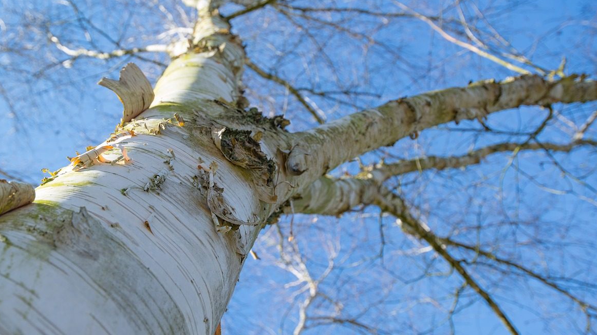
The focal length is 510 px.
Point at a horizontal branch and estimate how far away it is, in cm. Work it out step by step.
Location: (108, 53)
Edges: (58, 49), (170, 51)
Size in the image = √((170 − 58)² + (51 − 49)²) = 112 px
Real size ≈ 30.3 cm
Depth = focal length × real size ÷ size in the image = 510 × 30.3 ÷ 112 = 138.0 cm
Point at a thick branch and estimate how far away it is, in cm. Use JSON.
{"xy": [373, 177], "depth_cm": 123.7}
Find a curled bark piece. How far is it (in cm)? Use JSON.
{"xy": [2, 200], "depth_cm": 44.9}
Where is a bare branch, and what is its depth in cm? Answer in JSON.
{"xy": [460, 41], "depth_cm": 124.9}
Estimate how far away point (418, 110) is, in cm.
94.4
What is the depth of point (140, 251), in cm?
45.6
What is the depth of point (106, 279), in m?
0.429
